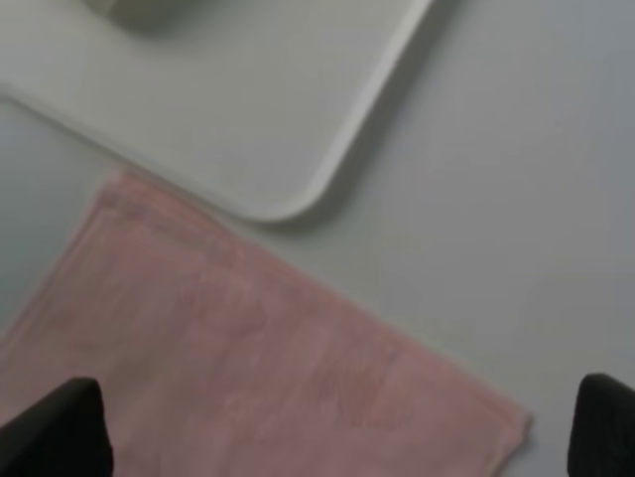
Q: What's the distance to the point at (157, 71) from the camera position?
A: 12.4 in
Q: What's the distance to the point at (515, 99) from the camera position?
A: 13.1 in
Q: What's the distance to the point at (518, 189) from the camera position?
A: 13.0 in
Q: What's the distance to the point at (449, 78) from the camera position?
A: 13.0 in
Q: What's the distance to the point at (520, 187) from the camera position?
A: 13.0 in
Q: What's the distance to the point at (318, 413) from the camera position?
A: 12.3 in
